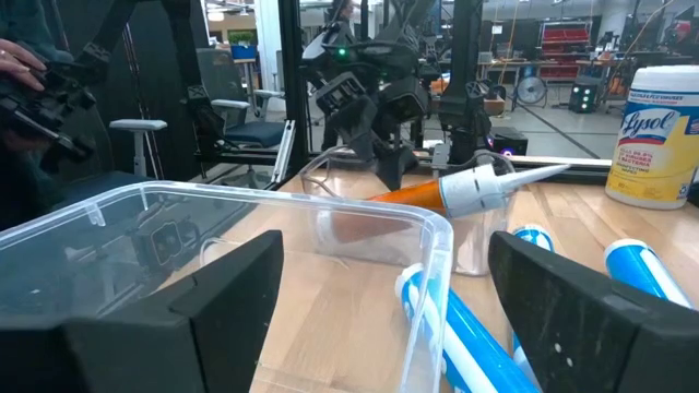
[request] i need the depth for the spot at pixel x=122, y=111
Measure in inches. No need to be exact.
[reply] Around 78 inches
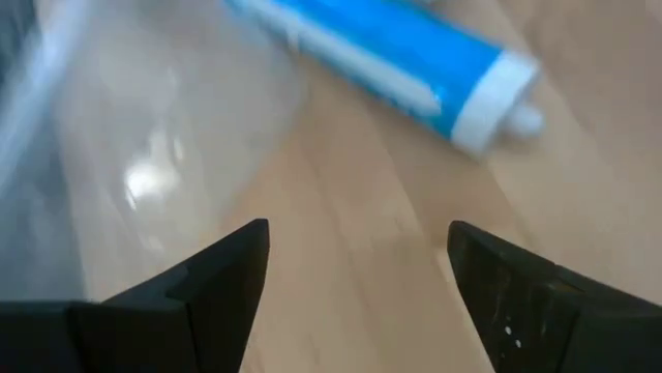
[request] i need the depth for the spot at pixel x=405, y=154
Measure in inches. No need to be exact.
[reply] Around 8 inches
